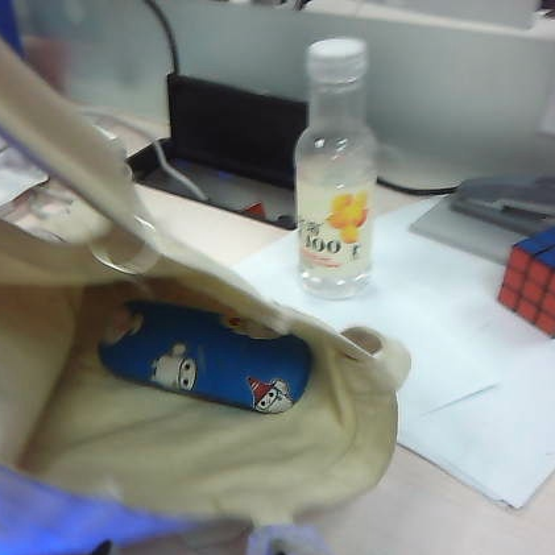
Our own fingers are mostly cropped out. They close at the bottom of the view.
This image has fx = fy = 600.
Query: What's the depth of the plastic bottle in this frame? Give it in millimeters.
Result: Close to 451 mm.
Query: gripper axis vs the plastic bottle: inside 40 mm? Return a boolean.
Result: False
